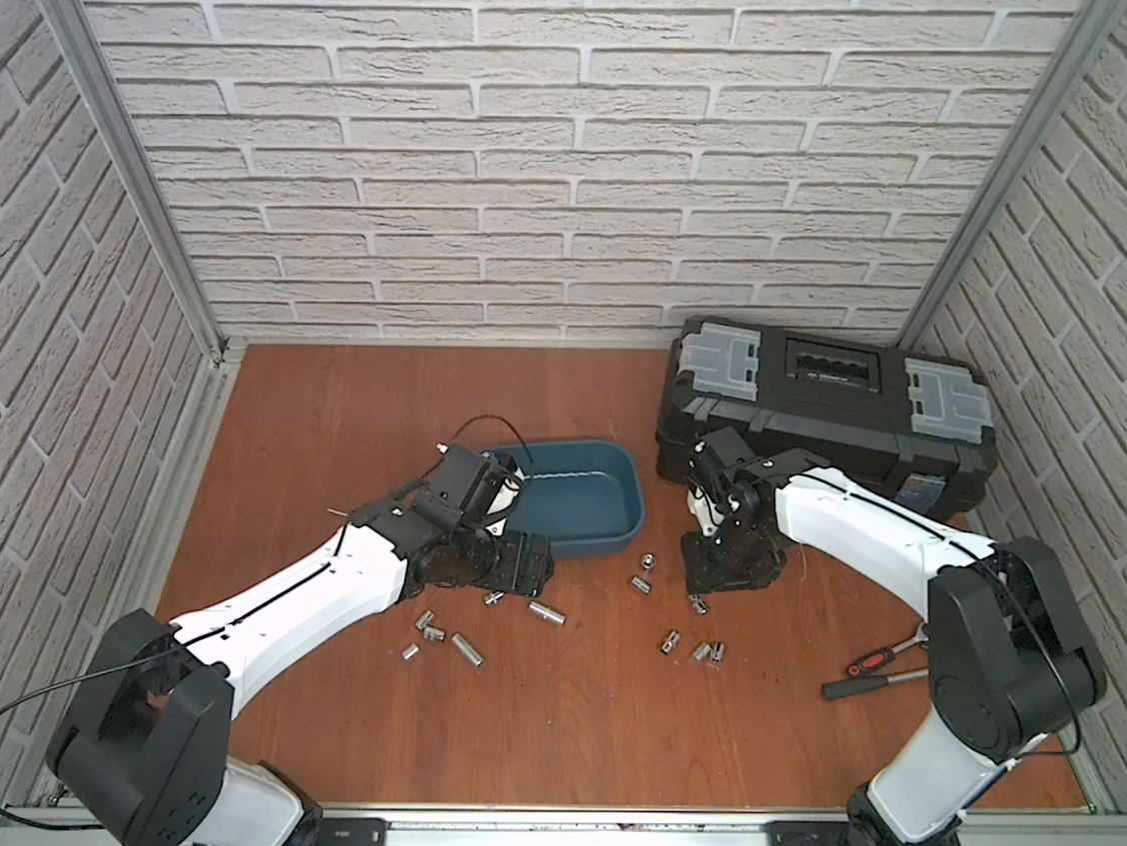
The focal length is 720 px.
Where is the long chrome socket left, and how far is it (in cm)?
(463, 645), 89.7 cm
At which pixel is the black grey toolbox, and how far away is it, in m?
(892, 415), 0.912 m
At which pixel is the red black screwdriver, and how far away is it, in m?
(868, 673), 0.876 m
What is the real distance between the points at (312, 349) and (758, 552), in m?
0.814
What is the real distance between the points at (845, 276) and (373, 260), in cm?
75.5
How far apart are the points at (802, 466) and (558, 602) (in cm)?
39.7
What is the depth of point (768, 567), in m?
0.826
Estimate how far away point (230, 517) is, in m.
1.022
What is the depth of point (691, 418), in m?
0.924
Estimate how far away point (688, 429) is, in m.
0.944
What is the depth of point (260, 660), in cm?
47.1
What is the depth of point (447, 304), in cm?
120.8
